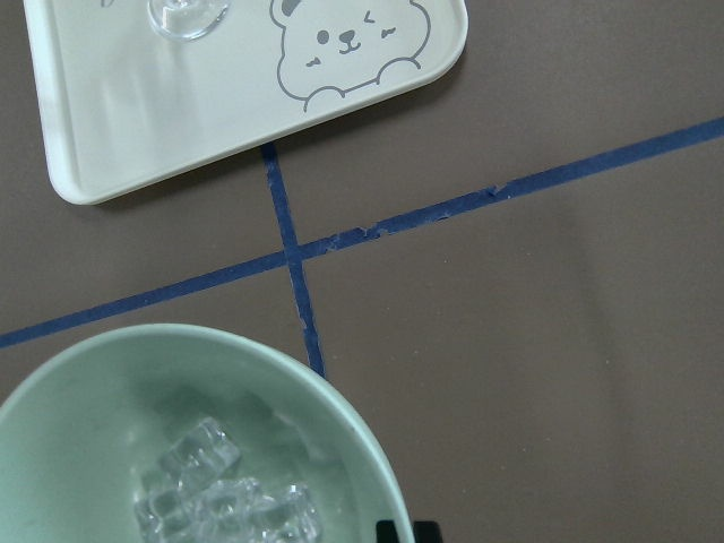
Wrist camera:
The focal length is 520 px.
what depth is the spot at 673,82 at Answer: 284 millimetres
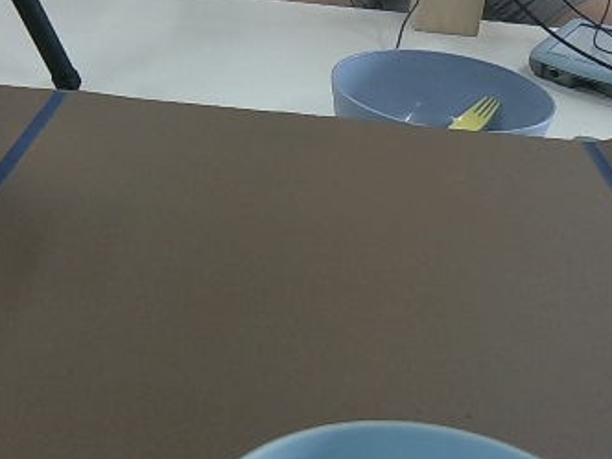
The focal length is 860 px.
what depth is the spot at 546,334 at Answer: 430 millimetres
